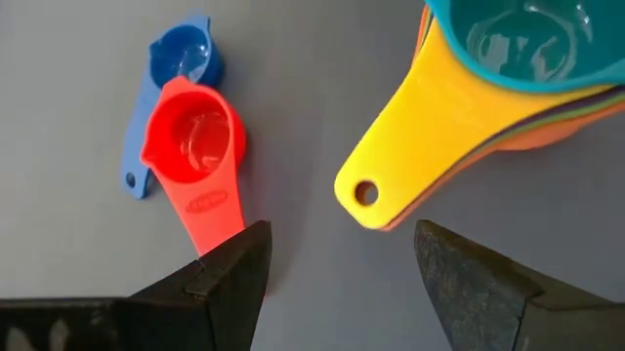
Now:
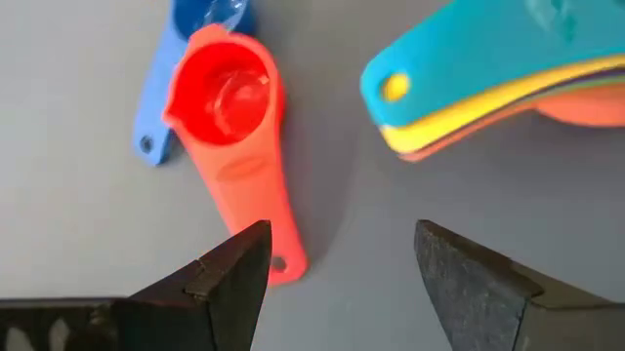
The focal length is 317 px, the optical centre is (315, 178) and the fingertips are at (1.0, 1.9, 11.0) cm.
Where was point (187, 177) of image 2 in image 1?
[166, 209]
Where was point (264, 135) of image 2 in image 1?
[224, 172]
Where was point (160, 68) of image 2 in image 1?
[140, 112]
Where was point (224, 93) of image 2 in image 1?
[194, 134]
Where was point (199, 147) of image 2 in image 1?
[171, 184]
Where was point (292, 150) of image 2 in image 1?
[255, 183]
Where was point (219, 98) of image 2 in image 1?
[190, 139]
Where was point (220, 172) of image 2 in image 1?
[189, 204]
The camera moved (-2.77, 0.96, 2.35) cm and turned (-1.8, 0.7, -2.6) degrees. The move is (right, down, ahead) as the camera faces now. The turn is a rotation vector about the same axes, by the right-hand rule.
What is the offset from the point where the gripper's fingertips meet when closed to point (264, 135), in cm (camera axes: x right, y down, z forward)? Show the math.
Same point in image 1: (224, 172)
Lens distortion: small
Without the rotation = (224, 172) rotated by (1.8, -0.7, 2.6) degrees = (220, 158)
Shift in x = 220 - 264 = -44 px
Pixels from centre = 220 - 315 = -95 px
Depth = (focal length * move right - pixels from centre * move ahead) / shift = (317 * (-2.77) - (-95) * 2.35) / (-44) = (-878.09 - (-223.25)) / (-44) = -654.84 / (-44) = 14.9 cm
Right of the camera = (x - centre x) * depth / focal length = (264 - 315) * 14.9 / 317 = -2.4 cm
Down from the camera = (y - centre y) * depth / focal length = (135 - 178) * 14.9 / 317 = -2.0 cm
Offset = (right, down, depth) - fingertips = (-2.4, -2.0, 14.9) - (1.0, 1.9, 11.0) = (-3.4, -3.9, 3.9) cm
Would closing now pinch that exact spot? no
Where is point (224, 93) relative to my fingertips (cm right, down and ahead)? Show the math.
Same point in image 1: (194, 134)
Lens distortion: small
Without the rotation = (194, 134) rotated by (1.8, -0.7, 2.6) degrees = (191, 118)
Shift in x = 191 - 224 = -33 px
Pixels from centre = 191 - 315 = -124 px
Depth = (focal length * move right - pixels from centre * move ahead) / shift = (317 * (-2.77) - (-124) * 2.35) / (-33) = (-878.09 - (-291.4)) / (-33) = -586.69 / (-33) = 17.8 cm
Right of the camera = (x - centre x) * depth / focal length = (224 - 315) * 17.8 / 317 = -5.1 cm
Down from the camera = (y - centre y) * depth / focal length = (93 - 178) * 17.8 / 317 = -4.8 cm
Offset = (right, down, depth) - fingertips = (-5.1, -4.8, 17.8) - (1.0, 1.9, 11.0) = (-6.1, -6.7, 6.8) cm
Would closing now pinch that exact spot? no
